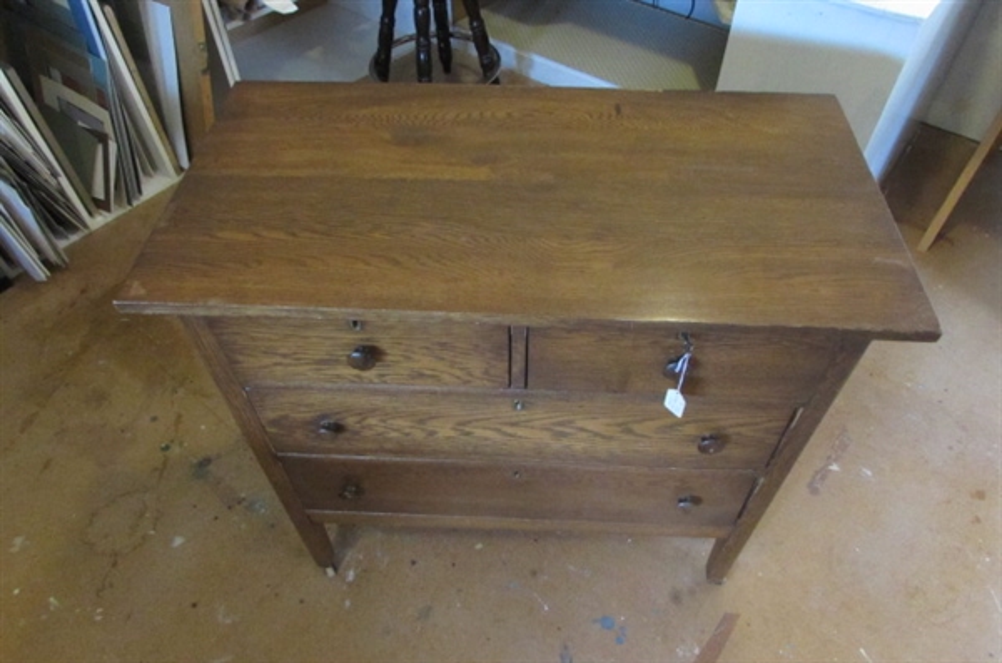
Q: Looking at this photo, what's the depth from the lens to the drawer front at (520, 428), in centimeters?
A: It's about 140.7 centimeters away.
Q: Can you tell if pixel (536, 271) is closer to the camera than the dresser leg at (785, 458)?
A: yes
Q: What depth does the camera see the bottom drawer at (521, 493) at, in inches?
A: It's roughly 62.7 inches from the lens.
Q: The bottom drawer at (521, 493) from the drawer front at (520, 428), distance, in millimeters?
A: They're about 237 millimeters apart.
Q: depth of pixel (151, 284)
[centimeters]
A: I'd estimate 119.1 centimeters.
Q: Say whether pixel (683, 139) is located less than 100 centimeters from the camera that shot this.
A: no
